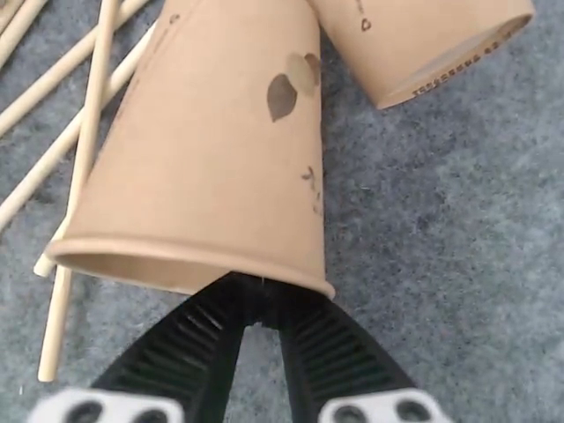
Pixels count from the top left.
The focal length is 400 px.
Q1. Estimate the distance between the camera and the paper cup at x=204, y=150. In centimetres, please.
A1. 8.7 cm

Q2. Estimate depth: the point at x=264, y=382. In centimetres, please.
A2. 14.4 cm

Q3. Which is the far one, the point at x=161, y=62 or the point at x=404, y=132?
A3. the point at x=404, y=132

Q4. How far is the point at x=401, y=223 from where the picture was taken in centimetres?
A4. 15.2 cm

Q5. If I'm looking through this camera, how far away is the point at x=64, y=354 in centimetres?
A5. 14.6 cm

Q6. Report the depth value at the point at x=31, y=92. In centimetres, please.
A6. 15.6 cm

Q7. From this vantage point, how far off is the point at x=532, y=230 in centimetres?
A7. 15.1 cm

